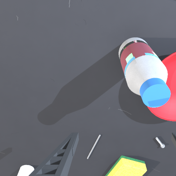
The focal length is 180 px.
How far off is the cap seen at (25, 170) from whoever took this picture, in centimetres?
43.1 cm

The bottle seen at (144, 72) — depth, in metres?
0.189 m

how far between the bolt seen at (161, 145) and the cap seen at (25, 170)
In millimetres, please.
322 mm

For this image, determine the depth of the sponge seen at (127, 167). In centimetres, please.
40.5 cm

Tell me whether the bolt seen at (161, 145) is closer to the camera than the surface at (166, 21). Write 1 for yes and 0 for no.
0

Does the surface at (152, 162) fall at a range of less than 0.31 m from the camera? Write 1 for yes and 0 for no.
0

